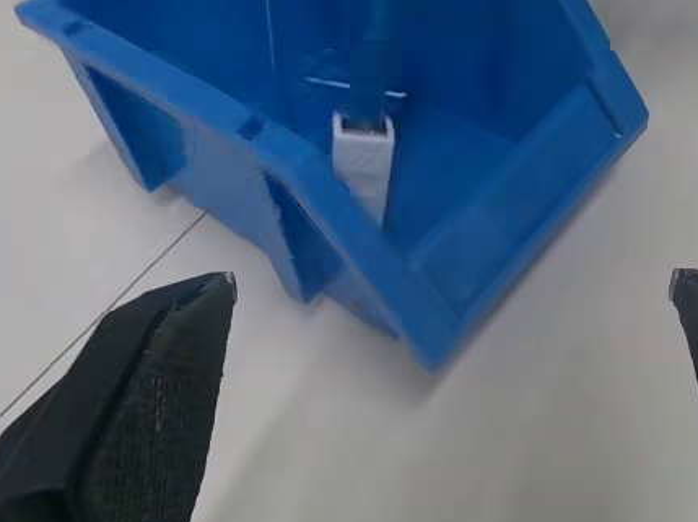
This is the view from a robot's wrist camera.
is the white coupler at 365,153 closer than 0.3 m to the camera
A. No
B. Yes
B
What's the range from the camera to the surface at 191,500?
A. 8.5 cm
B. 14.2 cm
A
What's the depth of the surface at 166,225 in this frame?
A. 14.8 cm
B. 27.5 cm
B
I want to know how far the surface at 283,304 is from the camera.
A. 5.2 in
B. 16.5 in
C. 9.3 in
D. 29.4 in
C
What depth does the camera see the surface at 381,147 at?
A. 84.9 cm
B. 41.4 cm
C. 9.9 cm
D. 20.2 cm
D
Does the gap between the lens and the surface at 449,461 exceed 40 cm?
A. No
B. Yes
A
